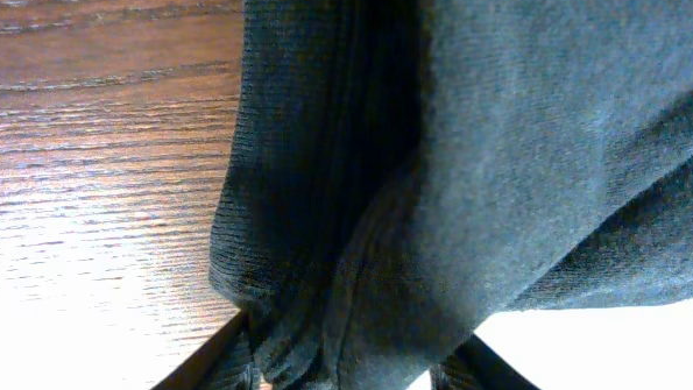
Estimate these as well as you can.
Prompt: depth of the spot at [1, 44]
Response: The spot at [1, 44] lies at roughly 6.6 cm from the camera.

Prompt: the depth at the spot at [309, 52]?
Response: The camera's distance to the spot at [309, 52] comes out to 7.3 cm.

Prompt: Check: the spot at [59, 175] nearer than 4 cm to camera?
Response: nope

Prompt: Tell me how far into the scene the spot at [115, 23] sits, measured from the camera.
Response: From the viewpoint of this photo, the spot at [115, 23] is 6.8 cm away.

Prompt: If you measured straight from the spot at [59, 175] to the spot at [240, 134] with a ruler, what would you get?
Response: The spot at [59, 175] and the spot at [240, 134] sit about 3.7 cm from each other.

Prompt: I'd like the distance from the camera to the spot at [143, 374].
Response: The camera sees the spot at [143, 374] at a depth of 10.0 cm.

Prompt: How far away does the spot at [240, 134] sit from the point where this was shot?
Response: Measured from the camera, the spot at [240, 134] is 8.0 cm away.

